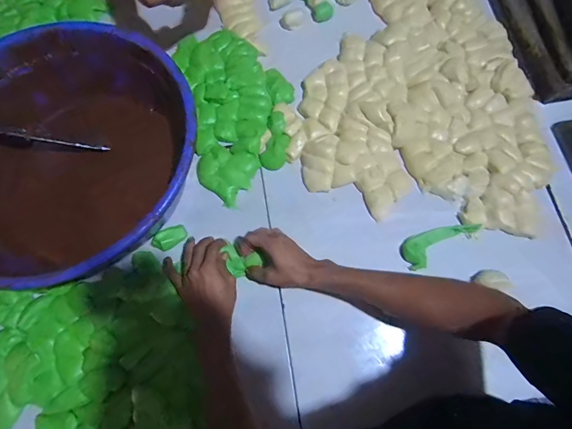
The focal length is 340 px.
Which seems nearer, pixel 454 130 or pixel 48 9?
pixel 454 130

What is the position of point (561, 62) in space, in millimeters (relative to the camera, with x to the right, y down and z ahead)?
(479, -264, 590)

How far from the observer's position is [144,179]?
0.732 metres

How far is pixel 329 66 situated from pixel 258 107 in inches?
6.38

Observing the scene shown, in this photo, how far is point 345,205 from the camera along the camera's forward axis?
0.599 meters

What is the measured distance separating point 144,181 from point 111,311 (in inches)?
11.79

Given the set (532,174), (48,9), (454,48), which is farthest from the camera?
(48,9)

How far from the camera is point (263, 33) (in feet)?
2.314

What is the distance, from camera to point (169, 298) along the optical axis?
524 millimetres

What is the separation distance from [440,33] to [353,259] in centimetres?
47.8

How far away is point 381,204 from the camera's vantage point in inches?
23.33

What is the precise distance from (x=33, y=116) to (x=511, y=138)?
85.8 cm

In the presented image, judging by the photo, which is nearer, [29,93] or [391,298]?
[391,298]

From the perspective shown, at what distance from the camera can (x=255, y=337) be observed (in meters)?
0.539

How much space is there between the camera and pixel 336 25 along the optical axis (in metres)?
0.714

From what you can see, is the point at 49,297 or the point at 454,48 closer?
the point at 49,297

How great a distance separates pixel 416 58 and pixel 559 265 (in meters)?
0.446

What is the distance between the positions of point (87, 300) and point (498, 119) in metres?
0.774

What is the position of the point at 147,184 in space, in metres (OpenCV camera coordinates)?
(-0.300, -0.066, 0.735)

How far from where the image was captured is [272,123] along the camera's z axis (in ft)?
2.069

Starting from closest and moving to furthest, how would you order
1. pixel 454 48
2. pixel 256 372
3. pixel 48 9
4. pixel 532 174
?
pixel 256 372 < pixel 532 174 < pixel 454 48 < pixel 48 9

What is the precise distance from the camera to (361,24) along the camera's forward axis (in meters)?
0.707

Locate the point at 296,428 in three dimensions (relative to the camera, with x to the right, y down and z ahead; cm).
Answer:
(1.6, 31.6, 50.1)
